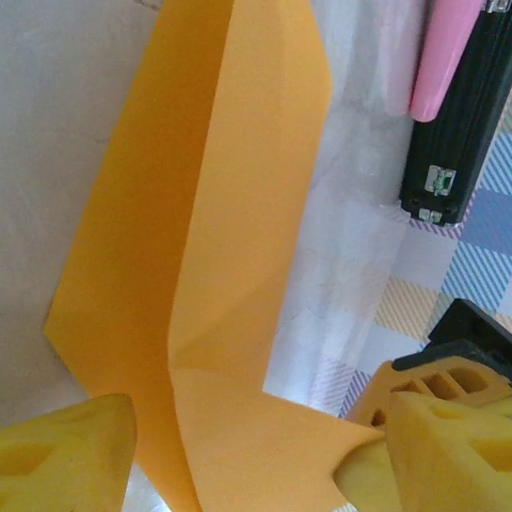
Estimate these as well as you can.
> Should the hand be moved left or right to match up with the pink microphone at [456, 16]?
Right, that's it.
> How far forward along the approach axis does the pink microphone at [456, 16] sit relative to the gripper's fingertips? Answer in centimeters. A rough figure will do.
About 23 centimeters along the axis.
